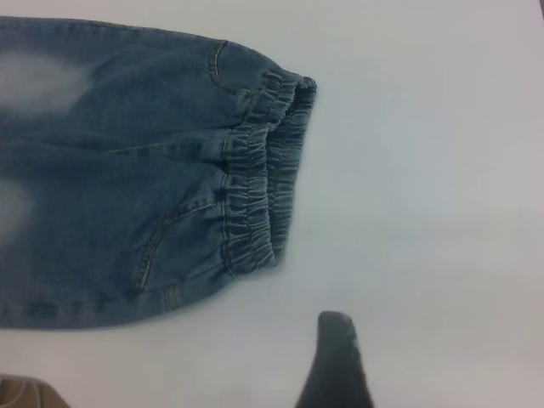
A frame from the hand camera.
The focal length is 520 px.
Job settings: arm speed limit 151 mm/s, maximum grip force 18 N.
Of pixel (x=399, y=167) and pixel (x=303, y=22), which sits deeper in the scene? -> pixel (x=303, y=22)
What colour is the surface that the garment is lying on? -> The surface is white.
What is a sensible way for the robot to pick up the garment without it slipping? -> Pinch a fold of fabric firmly
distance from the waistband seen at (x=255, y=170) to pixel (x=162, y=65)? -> 18.0 centimeters
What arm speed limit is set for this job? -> The arm speed limit is 151 mm/s.
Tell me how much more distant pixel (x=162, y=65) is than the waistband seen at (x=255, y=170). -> 8.2 centimeters
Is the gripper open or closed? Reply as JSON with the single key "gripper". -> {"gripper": "open"}
